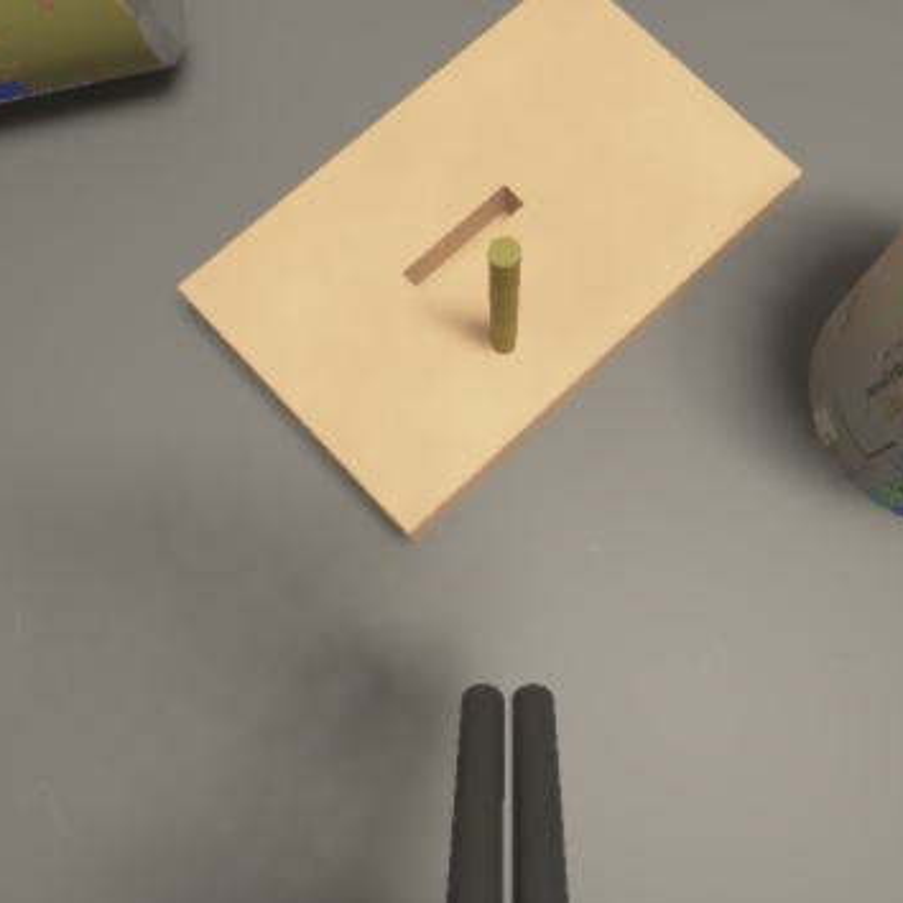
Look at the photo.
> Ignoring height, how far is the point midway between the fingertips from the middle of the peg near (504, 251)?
9 centimetres
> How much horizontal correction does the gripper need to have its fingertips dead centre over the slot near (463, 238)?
11 centimetres
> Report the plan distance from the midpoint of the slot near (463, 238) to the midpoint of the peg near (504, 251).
3 centimetres
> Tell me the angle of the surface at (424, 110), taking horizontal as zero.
0 degrees
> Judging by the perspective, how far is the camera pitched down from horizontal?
76 degrees
